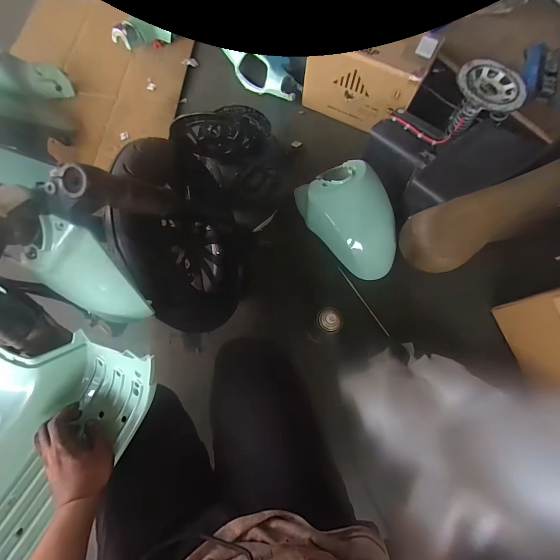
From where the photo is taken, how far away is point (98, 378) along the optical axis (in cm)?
44.7

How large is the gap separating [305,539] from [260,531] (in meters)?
0.06

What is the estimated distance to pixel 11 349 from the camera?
36.6cm

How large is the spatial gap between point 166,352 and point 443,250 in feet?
2.72

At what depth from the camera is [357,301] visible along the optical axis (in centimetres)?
88.3

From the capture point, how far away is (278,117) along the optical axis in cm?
107.8

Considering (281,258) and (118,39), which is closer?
(281,258)

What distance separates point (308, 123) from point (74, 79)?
0.95 meters

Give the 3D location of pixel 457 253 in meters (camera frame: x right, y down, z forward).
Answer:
(0.460, -0.069, 0.707)

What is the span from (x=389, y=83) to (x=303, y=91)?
30.8 centimetres

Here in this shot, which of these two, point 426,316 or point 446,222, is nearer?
point 446,222

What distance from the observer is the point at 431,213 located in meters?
0.73

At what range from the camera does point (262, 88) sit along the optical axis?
3.414 ft

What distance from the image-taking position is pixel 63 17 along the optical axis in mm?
1060

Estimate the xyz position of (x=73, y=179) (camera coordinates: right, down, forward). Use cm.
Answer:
(-23.8, -11.6, 31.4)

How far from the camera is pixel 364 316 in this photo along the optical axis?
87.2 centimetres

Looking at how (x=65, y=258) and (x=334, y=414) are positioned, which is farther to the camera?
(x=334, y=414)

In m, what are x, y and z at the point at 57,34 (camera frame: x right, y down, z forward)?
(-0.874, -0.965, 1.069)

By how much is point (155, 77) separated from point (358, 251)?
1041 millimetres

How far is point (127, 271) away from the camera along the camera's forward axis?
478mm

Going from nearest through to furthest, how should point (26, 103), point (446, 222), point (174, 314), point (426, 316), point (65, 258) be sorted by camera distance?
point (65, 258) < point (174, 314) < point (446, 222) < point (426, 316) < point (26, 103)

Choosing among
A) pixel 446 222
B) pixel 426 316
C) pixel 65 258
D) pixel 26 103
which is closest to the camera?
pixel 65 258

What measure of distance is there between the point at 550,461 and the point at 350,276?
1.975ft
